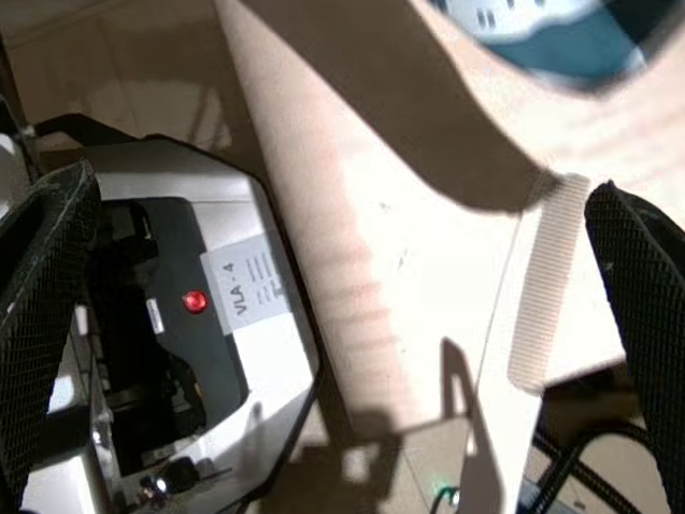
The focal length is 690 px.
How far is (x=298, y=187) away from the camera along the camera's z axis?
32.2 cm

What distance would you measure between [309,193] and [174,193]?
0.55 metres

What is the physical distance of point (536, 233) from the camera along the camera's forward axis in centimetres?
31.1

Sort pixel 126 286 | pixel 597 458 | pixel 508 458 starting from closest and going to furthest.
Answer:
pixel 508 458, pixel 126 286, pixel 597 458

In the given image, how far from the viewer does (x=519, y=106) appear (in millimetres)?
321

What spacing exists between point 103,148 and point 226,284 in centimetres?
23.7

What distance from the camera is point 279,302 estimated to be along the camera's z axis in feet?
2.65

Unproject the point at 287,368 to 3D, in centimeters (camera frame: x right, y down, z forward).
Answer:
(-6.5, 12.5, 79.9)

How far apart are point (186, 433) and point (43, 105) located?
2.014ft

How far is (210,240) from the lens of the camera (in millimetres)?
825

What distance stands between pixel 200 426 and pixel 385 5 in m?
0.67

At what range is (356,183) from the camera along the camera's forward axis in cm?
31.5

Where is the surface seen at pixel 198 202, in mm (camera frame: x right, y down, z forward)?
(-177, -67, 832)

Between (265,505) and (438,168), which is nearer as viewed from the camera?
(438,168)

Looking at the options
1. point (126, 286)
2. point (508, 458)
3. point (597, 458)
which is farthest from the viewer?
point (597, 458)

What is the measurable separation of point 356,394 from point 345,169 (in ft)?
0.33

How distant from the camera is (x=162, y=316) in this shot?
81.3 centimetres

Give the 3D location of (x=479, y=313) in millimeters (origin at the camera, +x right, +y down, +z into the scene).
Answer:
(57, 24, 306)

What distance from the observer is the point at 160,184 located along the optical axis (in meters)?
0.84

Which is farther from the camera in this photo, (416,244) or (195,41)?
(195,41)

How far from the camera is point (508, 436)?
0.29 metres

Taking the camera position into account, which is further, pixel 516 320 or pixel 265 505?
pixel 265 505

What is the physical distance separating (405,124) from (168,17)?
0.94m
